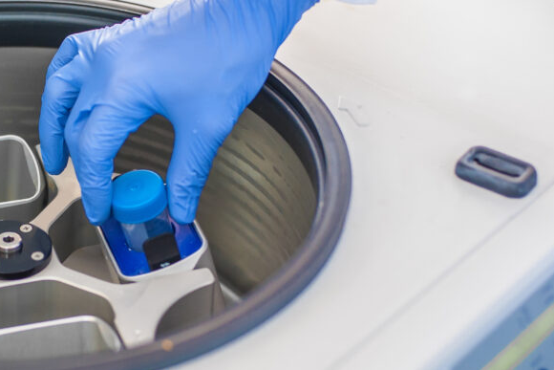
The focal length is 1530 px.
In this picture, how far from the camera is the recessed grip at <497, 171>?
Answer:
about 802 millimetres
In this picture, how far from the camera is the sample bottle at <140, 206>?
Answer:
about 849 millimetres
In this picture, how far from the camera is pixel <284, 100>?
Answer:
about 866 millimetres
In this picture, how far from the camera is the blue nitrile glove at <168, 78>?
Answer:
about 862 millimetres
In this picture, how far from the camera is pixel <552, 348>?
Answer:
about 771 millimetres
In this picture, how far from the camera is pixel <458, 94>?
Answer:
about 863 millimetres
